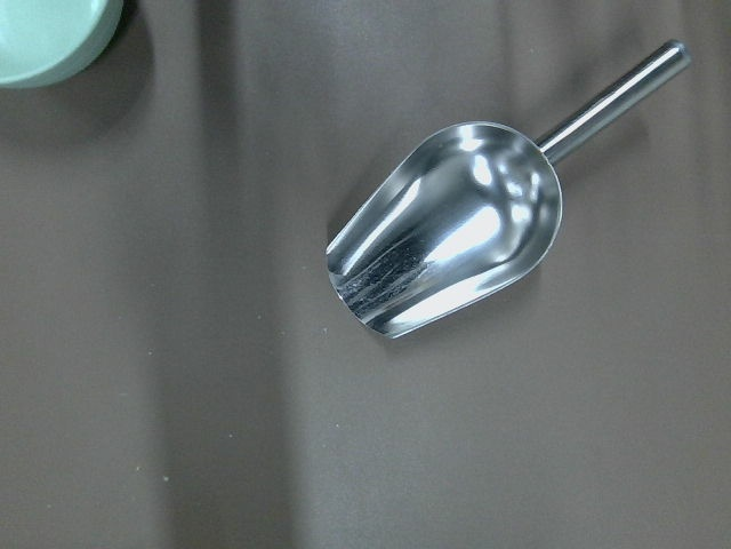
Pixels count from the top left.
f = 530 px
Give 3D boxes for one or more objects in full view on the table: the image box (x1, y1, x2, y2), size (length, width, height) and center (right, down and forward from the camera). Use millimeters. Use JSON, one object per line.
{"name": "metal scoop", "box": [327, 40, 690, 337], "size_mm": [235, 95, 52], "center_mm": [83, -52, 320]}

